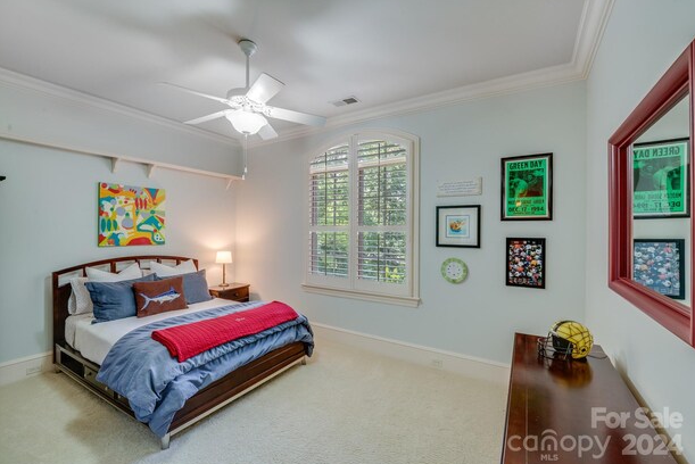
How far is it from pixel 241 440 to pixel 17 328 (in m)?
2.49

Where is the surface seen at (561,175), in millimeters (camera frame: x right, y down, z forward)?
(1794, -472, 2688)

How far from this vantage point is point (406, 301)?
342 centimetres

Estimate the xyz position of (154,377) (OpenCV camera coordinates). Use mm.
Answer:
(-1241, 931, 2033)

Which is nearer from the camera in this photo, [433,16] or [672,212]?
[672,212]

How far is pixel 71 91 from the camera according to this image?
311cm

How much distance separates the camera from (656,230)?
1.14m

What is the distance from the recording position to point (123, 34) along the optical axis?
2214 mm

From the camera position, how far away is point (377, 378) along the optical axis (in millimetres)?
3052

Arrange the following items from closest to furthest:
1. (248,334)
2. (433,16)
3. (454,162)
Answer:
(433,16) < (248,334) < (454,162)

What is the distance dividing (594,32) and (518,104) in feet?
2.69

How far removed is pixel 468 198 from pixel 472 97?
96 cm

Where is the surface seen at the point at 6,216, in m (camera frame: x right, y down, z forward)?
(-3.04, -0.14, 2.81)

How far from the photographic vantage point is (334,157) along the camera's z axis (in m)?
3.93

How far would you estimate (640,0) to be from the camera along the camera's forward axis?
132cm

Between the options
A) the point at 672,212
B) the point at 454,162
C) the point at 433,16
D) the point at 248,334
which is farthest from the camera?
the point at 454,162

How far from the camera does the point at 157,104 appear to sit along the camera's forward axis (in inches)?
136

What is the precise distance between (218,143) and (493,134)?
143 inches

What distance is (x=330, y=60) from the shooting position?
2.56m

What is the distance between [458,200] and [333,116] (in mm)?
1799

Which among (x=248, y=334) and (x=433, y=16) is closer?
(x=433, y=16)

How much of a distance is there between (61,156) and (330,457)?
369cm

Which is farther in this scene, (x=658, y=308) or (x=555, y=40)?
(x=555, y=40)
